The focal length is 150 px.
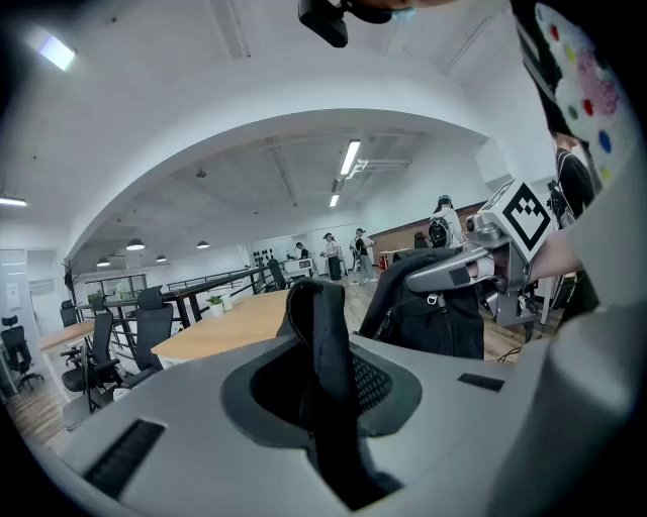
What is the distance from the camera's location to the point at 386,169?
10.949 feet

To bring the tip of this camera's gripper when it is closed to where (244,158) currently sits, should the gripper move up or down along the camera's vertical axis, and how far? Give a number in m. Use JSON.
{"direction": "up", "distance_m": 2.456}

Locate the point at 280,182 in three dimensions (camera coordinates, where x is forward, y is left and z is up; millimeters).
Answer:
(4631, 1369, 2513)

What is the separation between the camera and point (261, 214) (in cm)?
621.9

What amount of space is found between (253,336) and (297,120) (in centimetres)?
162.5

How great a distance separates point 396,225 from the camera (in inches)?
176.22

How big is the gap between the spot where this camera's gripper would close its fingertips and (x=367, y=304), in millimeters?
3063

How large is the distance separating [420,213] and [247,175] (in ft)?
15.516

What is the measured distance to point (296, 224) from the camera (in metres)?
6.363

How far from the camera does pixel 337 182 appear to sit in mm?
3905

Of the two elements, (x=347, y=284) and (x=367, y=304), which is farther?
(x=347, y=284)

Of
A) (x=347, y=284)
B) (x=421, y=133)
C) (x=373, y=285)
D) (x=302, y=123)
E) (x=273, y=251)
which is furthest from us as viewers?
(x=273, y=251)

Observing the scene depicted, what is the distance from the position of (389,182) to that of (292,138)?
317.9 centimetres

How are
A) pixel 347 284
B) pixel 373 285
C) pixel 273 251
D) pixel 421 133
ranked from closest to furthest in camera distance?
pixel 421 133, pixel 373 285, pixel 347 284, pixel 273 251

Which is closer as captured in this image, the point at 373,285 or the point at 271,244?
the point at 373,285

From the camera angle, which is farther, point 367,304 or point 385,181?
point 385,181

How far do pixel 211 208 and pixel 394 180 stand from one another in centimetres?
658.6

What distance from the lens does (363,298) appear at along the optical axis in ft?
10.754

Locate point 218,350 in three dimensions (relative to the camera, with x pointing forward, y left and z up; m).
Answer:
(0.592, 0.503, -0.453)

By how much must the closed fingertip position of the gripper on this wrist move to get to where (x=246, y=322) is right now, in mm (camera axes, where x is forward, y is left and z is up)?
(807, 516, -380)

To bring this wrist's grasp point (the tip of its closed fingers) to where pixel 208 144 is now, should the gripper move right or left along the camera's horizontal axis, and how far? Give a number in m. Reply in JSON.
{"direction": "left", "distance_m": 0.984}

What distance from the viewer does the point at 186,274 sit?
18.405 feet

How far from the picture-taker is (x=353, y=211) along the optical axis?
659.6cm

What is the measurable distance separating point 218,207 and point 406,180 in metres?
6.565

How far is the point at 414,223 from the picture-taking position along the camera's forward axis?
11.787 ft

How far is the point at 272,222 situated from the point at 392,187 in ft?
15.743

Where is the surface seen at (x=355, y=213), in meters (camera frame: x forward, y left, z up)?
(6.601, -1.489, 2.011)
